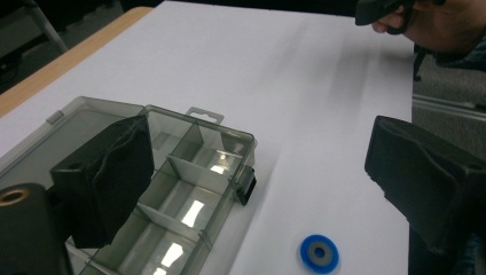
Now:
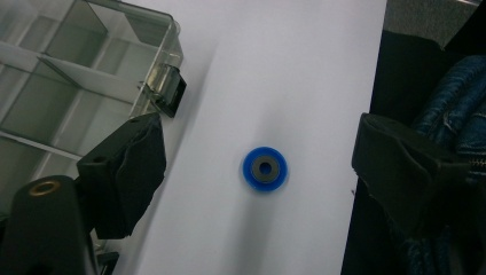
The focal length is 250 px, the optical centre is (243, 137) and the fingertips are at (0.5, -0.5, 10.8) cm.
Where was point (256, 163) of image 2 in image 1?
[311, 247]
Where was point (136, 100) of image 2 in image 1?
[224, 190]
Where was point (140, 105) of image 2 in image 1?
[227, 193]
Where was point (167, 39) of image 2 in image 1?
[248, 150]
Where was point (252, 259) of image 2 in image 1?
out of view
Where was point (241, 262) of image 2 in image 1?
out of view
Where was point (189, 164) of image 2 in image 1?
[255, 244]
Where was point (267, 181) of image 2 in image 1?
[322, 265]
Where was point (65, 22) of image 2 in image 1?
[184, 137]
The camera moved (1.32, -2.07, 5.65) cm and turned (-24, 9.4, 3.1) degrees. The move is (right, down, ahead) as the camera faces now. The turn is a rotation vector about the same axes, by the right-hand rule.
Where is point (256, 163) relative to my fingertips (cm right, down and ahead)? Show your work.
In image 1: (311, 247)
Lens distortion: small
Corrected for the turn = (311, 247) rotated by (24, -9.4, -3.1) degrees = (267, 132)
Shift in y = 132 − 163 = -31 px
Pixels from centre = 132 − 137 = -5 px
Depth = (focal length × move down − pixels from centre × move ahead) / shift = (250 × (-2.07) − (-5) × 5.65) / (-31) = (-517.5 − (-28.25)) / (-31) = -489.25 / (-31) = 15.8 cm
Right of the camera = (x − centre x) × depth / focal length = (256 − 243) × 15.8 / 250 = 0.8 cm
Down from the camera = (y − centre y) × depth / focal length = (163 − 137) × 15.8 / 250 = 1.6 cm
Offset = (right, down, depth) − fingertips = (0.8, 1.6, 15.8) − (0.5, -0.5, 10.8) = (0.3, 2.1, 5.0) cm
Between the fingers? no
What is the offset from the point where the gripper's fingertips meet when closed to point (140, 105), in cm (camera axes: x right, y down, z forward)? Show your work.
In image 1: (227, 193)
Lens distortion: small
Corrected for the turn = (227, 193) rotated by (24, -9.4, -3.1) degrees = (185, 89)
Shift in x = 185 − 140 = 45 px
Pixels from centre = 185 − 243 = -58 px
Depth = (focal length × move right − pixels from centre × move ahead) / shift = (250 × 1.32 − (-58) × 5.65) / 45 = (330 − (-327.7)) / 45 = 657.7 / 45 = 14.6 cm
Right of the camera = (x − centre x) × depth / focal length = (140 − 243) × 14.6 / 250 = -6.0 cm
Down from the camera = (y − centre y) × depth / focal length = (105 − 137) × 14.6 / 250 = -1.9 cm
Offset = (right, down, depth) − fingertips = (-6.0, -1.9, 14.6) − (0.5, -0.5, 10.8) = (-6.5, -1.4, 3.8) cm
Between the fingers? no
